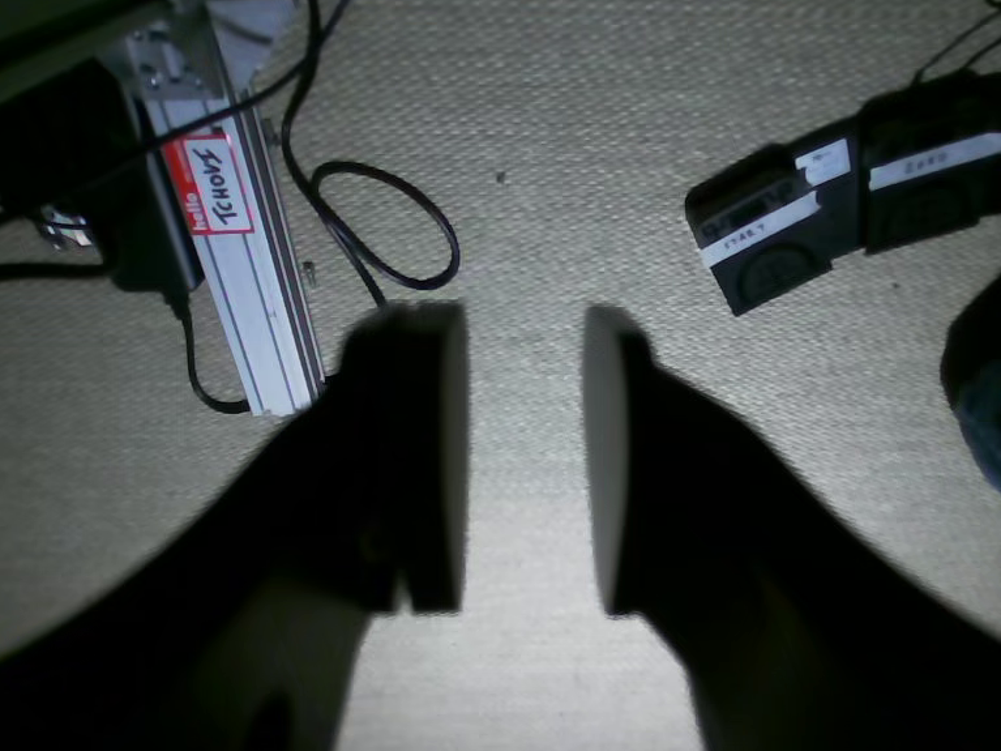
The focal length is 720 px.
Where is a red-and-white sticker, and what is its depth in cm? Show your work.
Location: (204, 167)
Opposite edges: (178, 196), (241, 177)
Apparent size = √((241 − 178)² + (196 − 177)²) = 66 px
Actual size ≈ 5.5 cm
Distance from the camera = focal length × actual size ÷ apparent size = 720 × 5.5 ÷ 66 = 60.0 cm
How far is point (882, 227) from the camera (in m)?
0.598
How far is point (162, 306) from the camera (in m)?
0.733
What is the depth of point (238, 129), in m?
0.544
